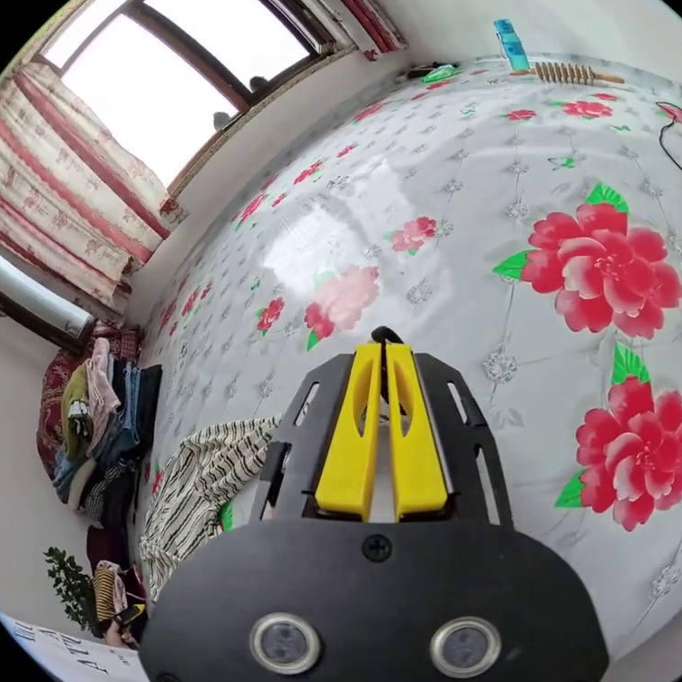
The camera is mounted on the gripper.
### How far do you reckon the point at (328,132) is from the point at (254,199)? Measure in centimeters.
Roughly 65.9 cm

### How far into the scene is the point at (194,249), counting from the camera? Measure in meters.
Roughly 1.877 m

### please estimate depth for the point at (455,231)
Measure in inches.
Roughly 16.0 in

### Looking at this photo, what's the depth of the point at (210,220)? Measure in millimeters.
Roughly 1821 mm

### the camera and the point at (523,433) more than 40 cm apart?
No

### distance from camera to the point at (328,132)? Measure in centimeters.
Roughly 137.4 cm

